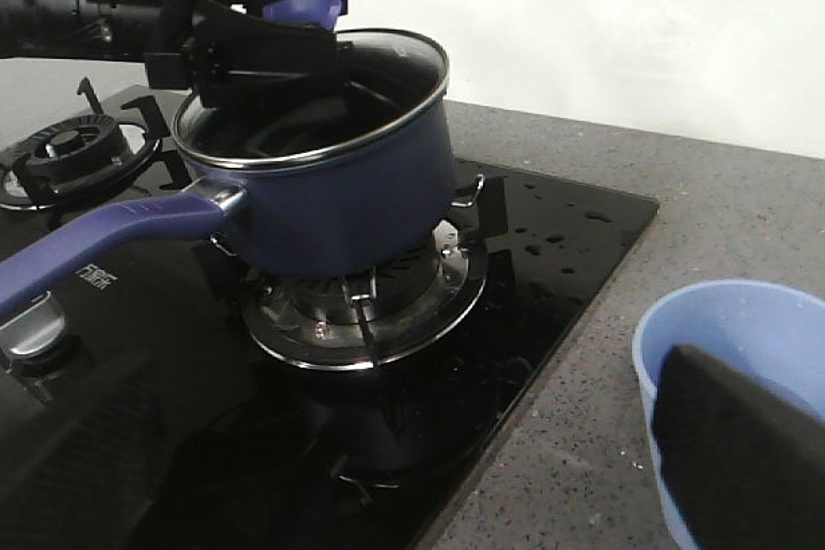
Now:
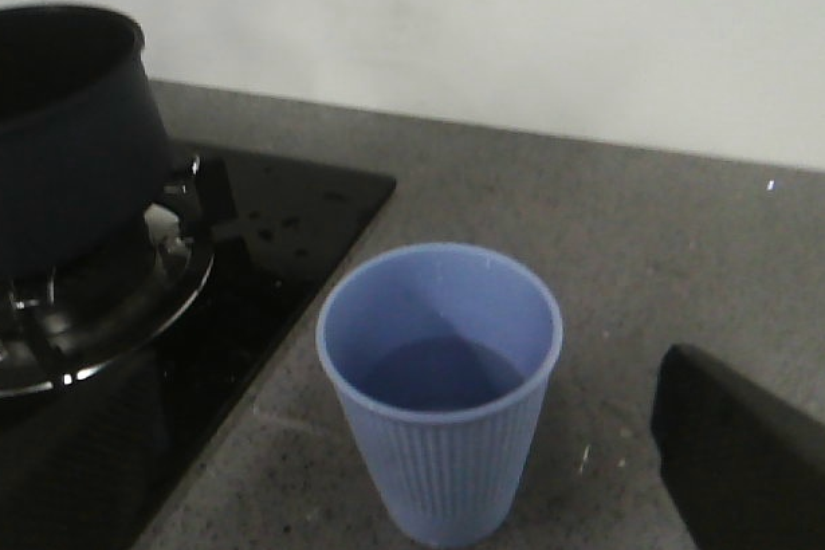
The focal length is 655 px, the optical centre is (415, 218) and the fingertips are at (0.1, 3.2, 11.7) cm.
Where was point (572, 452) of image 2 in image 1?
out of view
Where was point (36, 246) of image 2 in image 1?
[368, 249]
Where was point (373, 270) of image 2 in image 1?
[680, 298]
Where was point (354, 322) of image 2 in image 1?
[659, 346]
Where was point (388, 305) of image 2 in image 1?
[689, 333]
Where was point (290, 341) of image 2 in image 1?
[561, 355]
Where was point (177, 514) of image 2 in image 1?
[474, 495]
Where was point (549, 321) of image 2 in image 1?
out of view
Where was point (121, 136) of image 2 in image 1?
[431, 159]
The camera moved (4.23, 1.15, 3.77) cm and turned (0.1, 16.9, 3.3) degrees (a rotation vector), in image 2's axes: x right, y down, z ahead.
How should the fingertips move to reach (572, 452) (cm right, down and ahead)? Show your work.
In image 1: out of view, so can't triangulate
Depth by eye ≈ 29.6 cm
Right of the camera = (x − centre x) × depth / focal length = (572 − 415) × 29.6 / 655 = 7.1 cm
Down from the camera = (y − centre y) × depth / focal length = (452 − 218) × 29.6 / 655 = 10.6 cm
Offset = (right, down, depth) − fingertips = (7.1, 10.6, 29.6) − (0.1, 3.2, 11.7) = (7.0, 7.4, 17.9) cm
Between the fingers? no
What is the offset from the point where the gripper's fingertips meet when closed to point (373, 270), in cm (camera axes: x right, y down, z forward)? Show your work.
In image 1: (680, 298)
Lens distortion: small
Corrected for the turn = (680, 298) rotated by (-0.1, -16.9, -3.3) degrees = (478, 285)
Shift in x = 478 − 373 = 105 px
Pixels from centre = 478 − 415 = 63 px
Depth = (focal length × move right − pixels from centre × move ahead) / shift = (655 × 4.23 − 63 × 3.77) / 105 = (2770.65 − 237.51) / 105 = 2533.14 / 105 = 24.1 cm
Right of the camera = (x − centre x) × depth / focal length = (373 − 415) × 24.1 / 655 = -1.5 cm
Down from the camera = (y − centre y) × depth / focal length = (270 − 218) × 24.1 / 655 = 1.9 cm
Offset = (right, down, depth) − fingertips = (-1.5, 1.9, 24.1) − (0.1, 3.2, 11.7) = (-1.6, -1.3, 12.4) cm
Between the fingers? no
